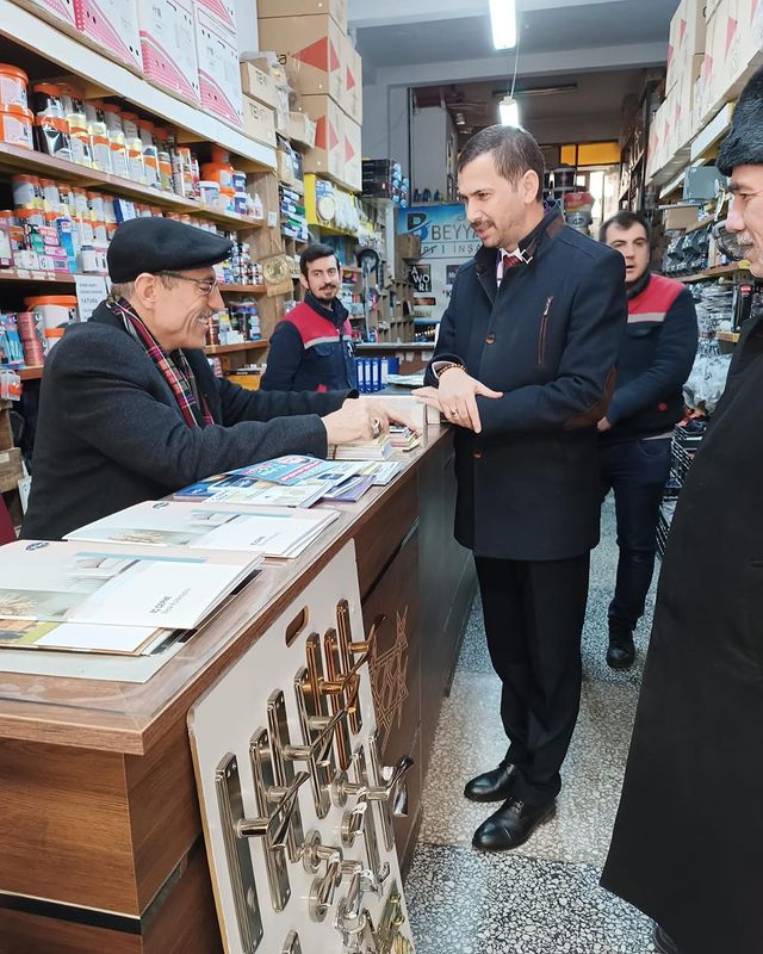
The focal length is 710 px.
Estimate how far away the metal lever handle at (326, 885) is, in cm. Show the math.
Edge pixels: (340, 850), (313, 919)
Actual size: about 10.8 cm
Size in the image = sqrt((340 - 313)^2 + (919 - 850)^2) = 74 px
Depth = focal length * actual size / size in the image = 710 * 10.8 / 74 = 103.6 cm
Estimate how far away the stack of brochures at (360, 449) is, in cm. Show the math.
Edge pixels: (329, 457), (390, 443)
Actual size: about 16.1 cm
Size in the image = sqrt((390 - 329)^2 + (457 - 443)^2) = 63 px
Depth = focal length * actual size / size in the image = 710 * 16.1 / 63 = 181.4 cm
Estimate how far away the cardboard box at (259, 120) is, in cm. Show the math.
Edge pixels: (242, 94), (275, 147)
Actual size: about 39.2 cm
Size in the image = sqrt((275 - 242)^2 + (147 - 94)^2) = 62 px
Depth = focal length * actual size / size in the image = 710 * 39.2 / 62 = 448.9 cm
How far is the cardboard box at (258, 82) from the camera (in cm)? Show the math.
Edge pixels: (241, 62), (275, 108)
Actual size: about 36.1 cm
Size in the image = sqrt((275 - 241)^2 + (108 - 62)^2) = 57 px
Depth = focal length * actual size / size in the image = 710 * 36.1 / 57 = 449.7 cm
